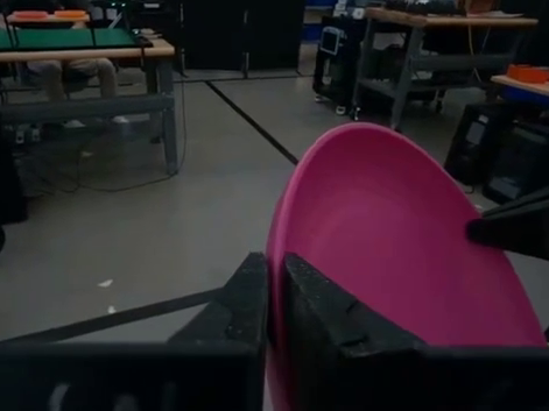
I wonder if the spot at (x=479, y=82) is further away from the camera than the spot at (x=257, y=267). Return a boolean.
true

Give the depth of the spot at (x=146, y=45) relative to the camera. (Unit: metres) Just the number.
2.11

How far does the camera sit from the spot at (x=25, y=275), in metres? Just the number.
1.67

Is the spot at (x=175, y=129) set back farther from the camera than the spot at (x=508, y=215)? Return a boolean.
true

i need the depth for the spot at (x=438, y=224)
(Unit: metres) Just the number.
0.21

